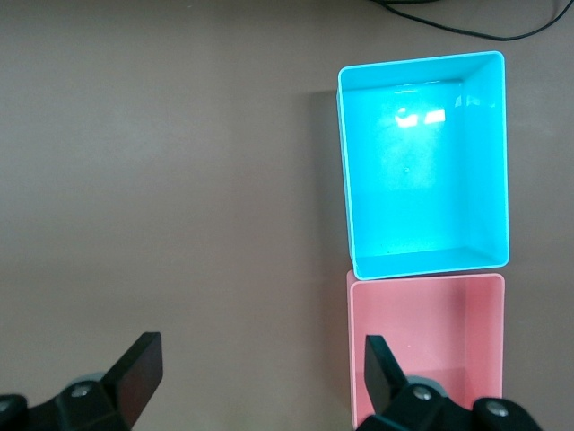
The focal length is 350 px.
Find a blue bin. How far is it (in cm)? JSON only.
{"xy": [423, 120], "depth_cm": 60.2}
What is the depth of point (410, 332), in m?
0.642
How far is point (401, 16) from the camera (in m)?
0.584
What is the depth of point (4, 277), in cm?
64.6
